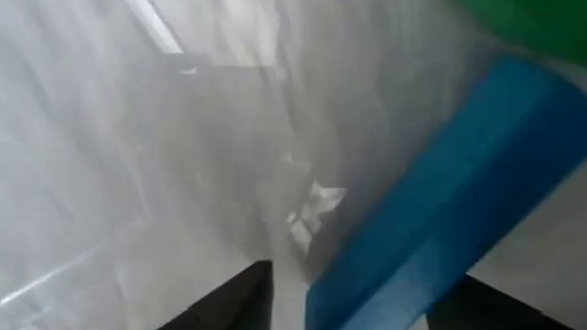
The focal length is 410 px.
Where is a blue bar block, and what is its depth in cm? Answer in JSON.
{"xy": [527, 127], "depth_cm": 6.8}
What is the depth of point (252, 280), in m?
0.093
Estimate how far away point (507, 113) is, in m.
0.072
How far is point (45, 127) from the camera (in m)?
0.095
